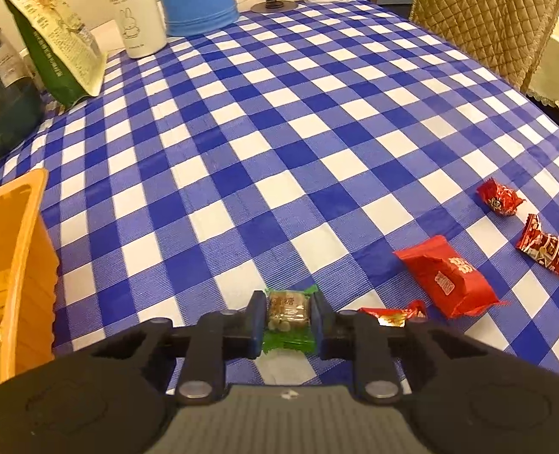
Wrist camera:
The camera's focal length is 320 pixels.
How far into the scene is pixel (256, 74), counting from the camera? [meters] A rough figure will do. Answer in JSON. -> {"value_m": 0.33}
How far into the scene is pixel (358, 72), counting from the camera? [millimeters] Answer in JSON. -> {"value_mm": 322}
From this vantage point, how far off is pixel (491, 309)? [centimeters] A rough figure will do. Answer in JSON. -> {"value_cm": 17}
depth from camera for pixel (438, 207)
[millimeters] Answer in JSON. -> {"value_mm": 211}
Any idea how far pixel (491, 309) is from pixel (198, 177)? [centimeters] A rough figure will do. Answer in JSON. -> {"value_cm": 23}
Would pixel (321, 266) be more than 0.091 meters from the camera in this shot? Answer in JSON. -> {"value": true}
